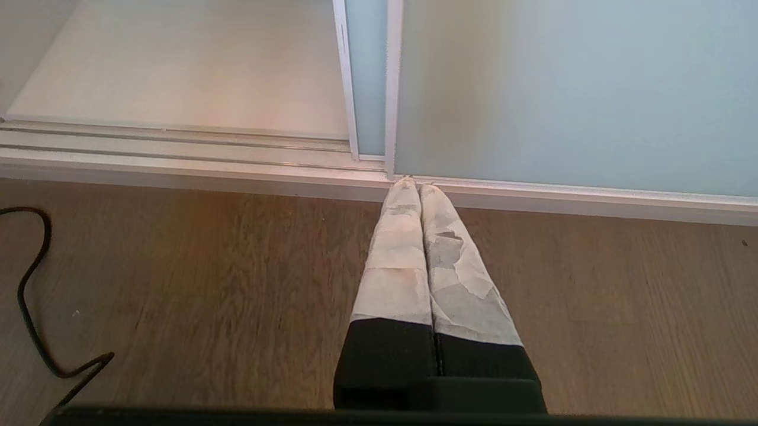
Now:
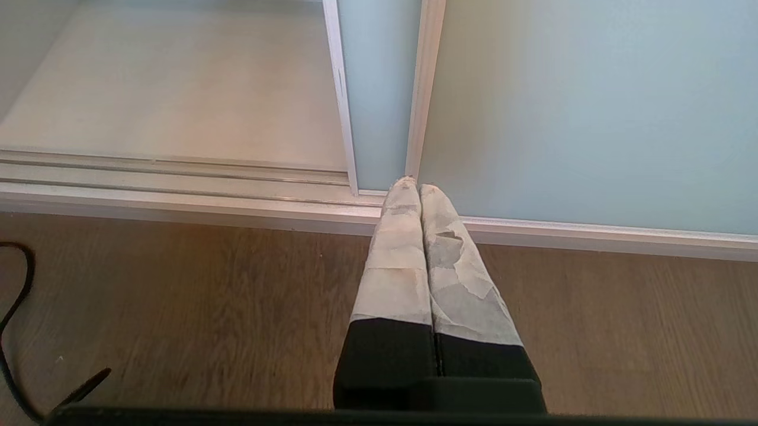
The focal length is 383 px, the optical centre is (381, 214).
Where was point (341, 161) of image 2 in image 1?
[344, 130]
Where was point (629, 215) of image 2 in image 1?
[614, 174]
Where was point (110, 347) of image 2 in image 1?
[123, 302]
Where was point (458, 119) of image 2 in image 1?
[451, 72]
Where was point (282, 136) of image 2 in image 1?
[286, 107]
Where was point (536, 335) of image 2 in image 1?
[528, 292]
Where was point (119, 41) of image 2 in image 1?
[129, 20]
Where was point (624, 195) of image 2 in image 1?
[608, 153]
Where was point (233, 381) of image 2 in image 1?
[240, 333]
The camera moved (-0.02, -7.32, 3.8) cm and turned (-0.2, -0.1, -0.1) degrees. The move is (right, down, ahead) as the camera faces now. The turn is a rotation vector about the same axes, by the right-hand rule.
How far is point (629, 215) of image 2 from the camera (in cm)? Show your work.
Match in image 1: (614, 174)
Lens distortion: small
Corrected for the turn = (614, 174) rotated by (0.2, 0.1, 0.1) degrees = (615, 173)
Shift in y = 173 − 215 = -42 px
Pixels from centre = 173 − 214 = -41 px
Depth = (focal length × move down − pixels from centre × move ahead) / shift = (383 × (-7.32) − (-41) × 3.8) / (-42) = (-2803.56 − (-155.8)) / (-42) = -2647.76 / (-42) = 63.0 cm
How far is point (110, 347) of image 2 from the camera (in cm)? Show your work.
Match in image 1: (123, 302)
Lens distortion: small
Corrected for the turn = (123, 302) rotated by (0.2, 0.1, 0.1) degrees = (124, 300)
Shift in y = 300 − 347 = -47 px
Pixels from centre = 300 − 214 = 86 px
Depth = (focal length × move down − pixels from centre × move ahead) / shift = (383 × (-7.32) − 86 × 3.8) / (-47) = (-2803.56 − 326.8) / (-47) = -3130.36 / (-47) = 66.6 cm
